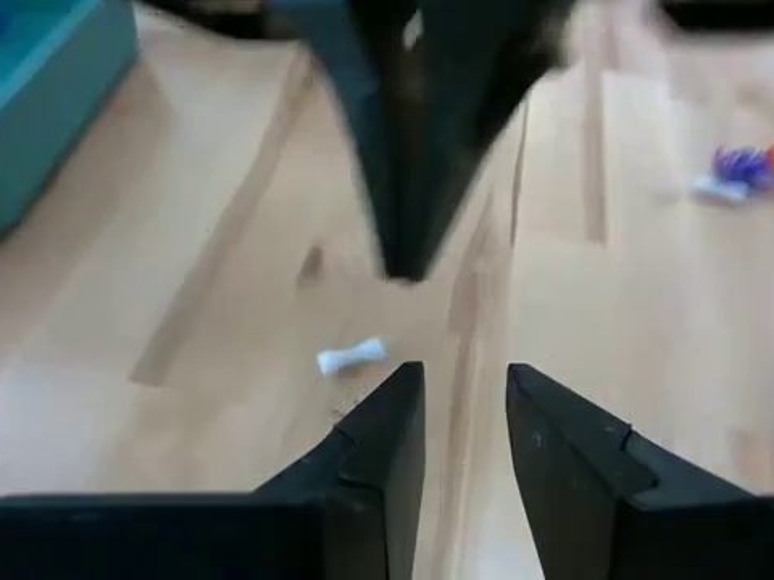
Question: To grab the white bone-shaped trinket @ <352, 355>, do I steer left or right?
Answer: left

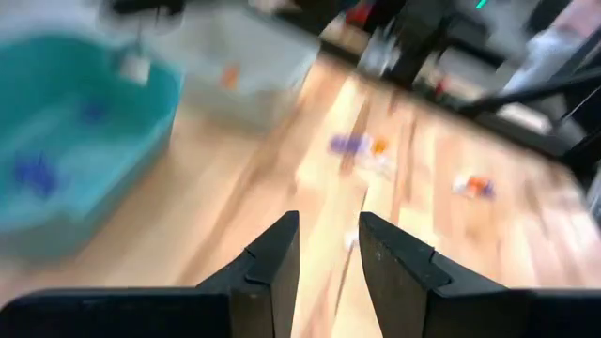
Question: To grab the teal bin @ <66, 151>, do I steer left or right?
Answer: left

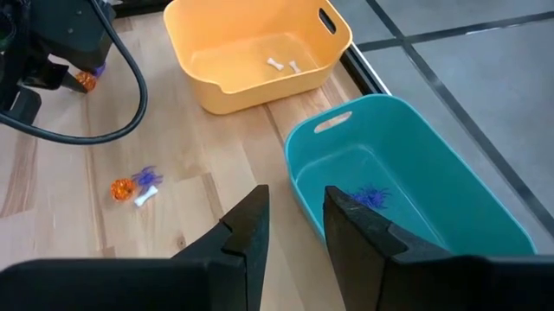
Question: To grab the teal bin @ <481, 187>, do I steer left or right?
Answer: right

